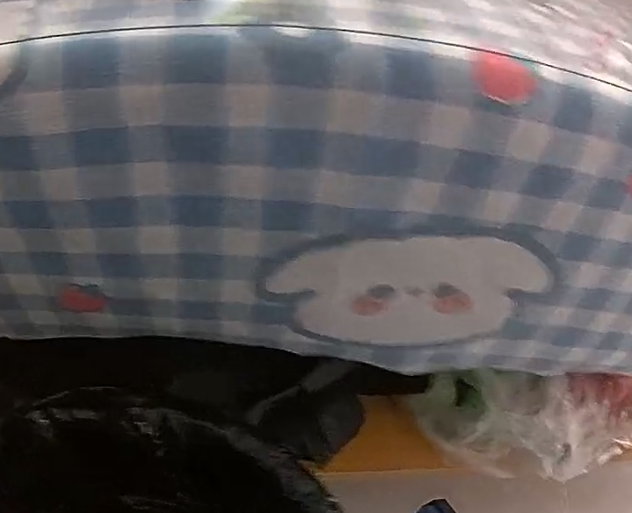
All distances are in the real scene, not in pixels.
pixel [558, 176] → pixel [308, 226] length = 9.1 cm
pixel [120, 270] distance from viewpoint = 19.0 cm
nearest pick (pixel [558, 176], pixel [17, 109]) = pixel [17, 109]
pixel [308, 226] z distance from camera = 18.6 cm
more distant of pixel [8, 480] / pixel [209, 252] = pixel [8, 480]
